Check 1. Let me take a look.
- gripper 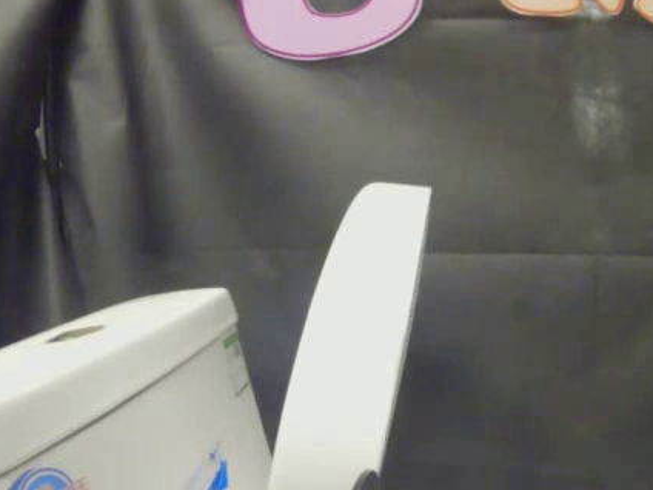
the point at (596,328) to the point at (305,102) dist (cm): 57.2
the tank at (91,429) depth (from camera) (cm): 26.4
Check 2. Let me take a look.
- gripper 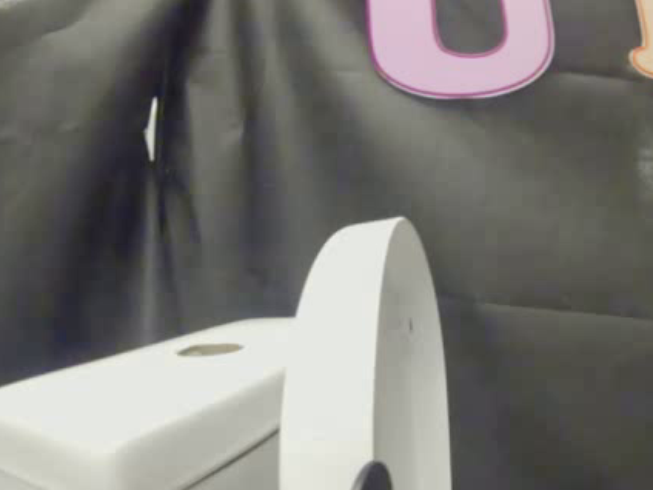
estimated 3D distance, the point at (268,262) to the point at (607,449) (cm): 61.1
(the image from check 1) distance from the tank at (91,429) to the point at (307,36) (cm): 69.1
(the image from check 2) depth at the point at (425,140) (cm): 73.0
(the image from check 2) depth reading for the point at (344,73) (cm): 78.3
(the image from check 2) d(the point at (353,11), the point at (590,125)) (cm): 44.1
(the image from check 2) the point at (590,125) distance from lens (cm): 64.4
